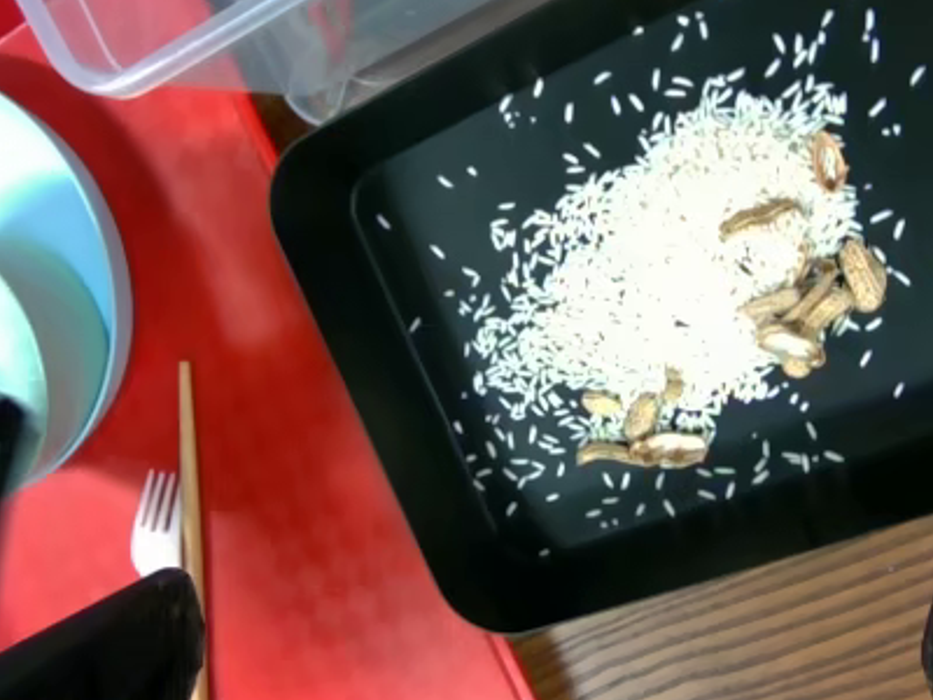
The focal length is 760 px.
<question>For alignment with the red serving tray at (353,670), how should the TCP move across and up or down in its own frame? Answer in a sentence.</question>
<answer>Aligning the claw with the red serving tray at (353,670) in the end effector's frame takes 9.2 centimeters left and 20.0 centimeters down.</answer>
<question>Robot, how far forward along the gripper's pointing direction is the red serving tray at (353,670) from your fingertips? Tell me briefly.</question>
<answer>About 16.5 centimeters, forward only.</answer>
